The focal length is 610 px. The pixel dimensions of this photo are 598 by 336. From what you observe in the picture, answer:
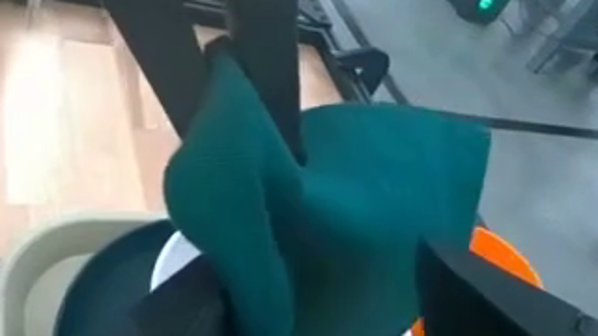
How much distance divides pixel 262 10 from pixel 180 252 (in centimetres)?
24.3

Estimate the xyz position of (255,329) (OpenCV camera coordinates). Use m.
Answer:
(-0.006, 0.023, 0.086)

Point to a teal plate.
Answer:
(98, 327)

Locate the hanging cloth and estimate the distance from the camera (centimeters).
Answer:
(329, 211), 10.1 centimeters

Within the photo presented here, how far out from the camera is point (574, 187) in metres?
2.652

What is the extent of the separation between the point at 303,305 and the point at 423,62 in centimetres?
285.7

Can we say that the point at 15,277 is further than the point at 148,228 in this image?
No

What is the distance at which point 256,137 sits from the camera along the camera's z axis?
0.090 m

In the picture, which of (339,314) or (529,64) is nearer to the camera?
(339,314)

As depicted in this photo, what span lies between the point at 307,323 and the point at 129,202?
35.0cm

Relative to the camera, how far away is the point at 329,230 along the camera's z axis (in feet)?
0.332

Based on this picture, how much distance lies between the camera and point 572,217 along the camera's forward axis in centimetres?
246.8

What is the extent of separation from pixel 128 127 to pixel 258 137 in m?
0.414

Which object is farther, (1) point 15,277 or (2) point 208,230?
(1) point 15,277

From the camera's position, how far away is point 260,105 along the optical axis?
0.094m

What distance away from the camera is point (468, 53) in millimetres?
3164

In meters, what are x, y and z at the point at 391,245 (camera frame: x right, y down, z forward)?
(0.017, 0.014, 0.111)

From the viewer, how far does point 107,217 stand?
1.284 ft

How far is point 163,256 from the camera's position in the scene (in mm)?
318
